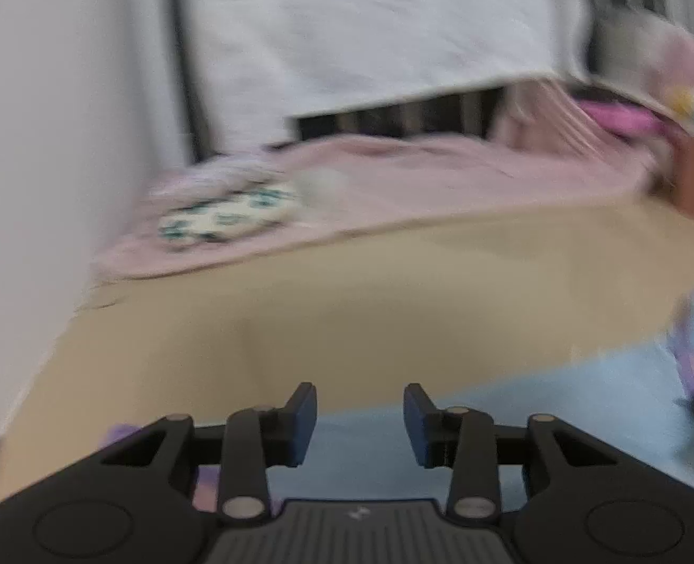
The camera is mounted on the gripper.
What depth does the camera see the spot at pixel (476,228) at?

18 inches

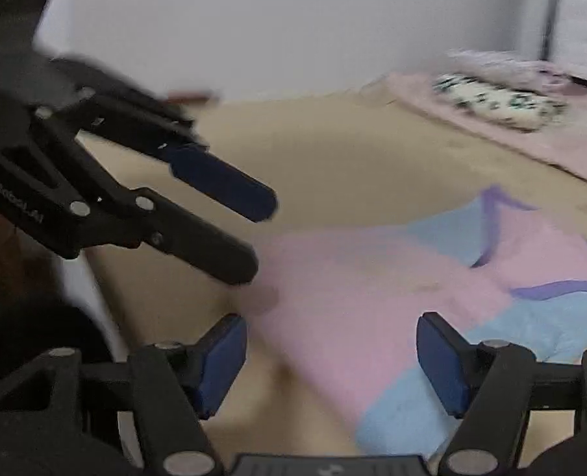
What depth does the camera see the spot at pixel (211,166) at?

9 inches

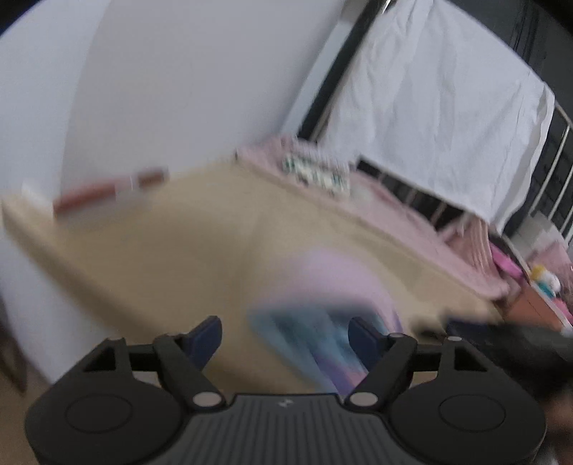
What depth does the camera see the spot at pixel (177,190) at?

14 inches

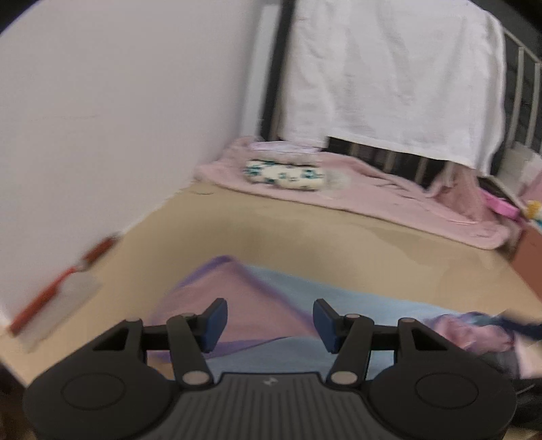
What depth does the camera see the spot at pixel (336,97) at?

25 inches

